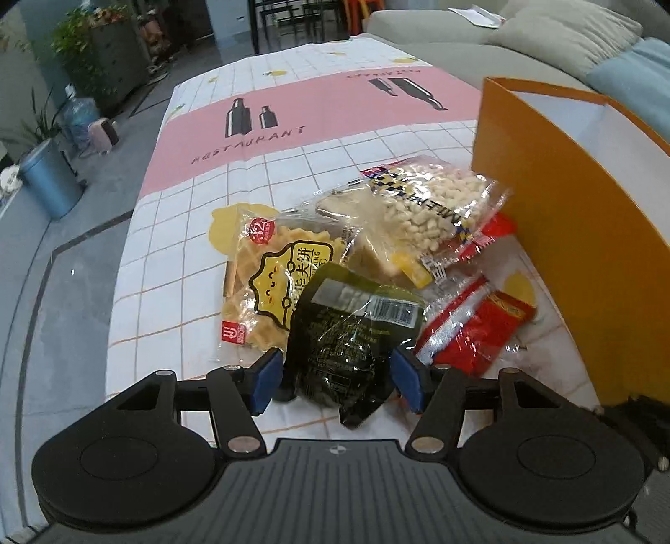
Query: How far do you reckon the surface at (271, 252) is from the surface at (181, 67) (centimetres)? Digits only.
Result: 364.8
Query: If I'm looking through this camera, how far away is the surface at (539, 291) (centimetres)? Digits only.
Result: 19.9
Query: I'd like to know which is nearer the camera: the surface at (271, 252) or the surface at (178, 218).
Result: surface at (271, 252)
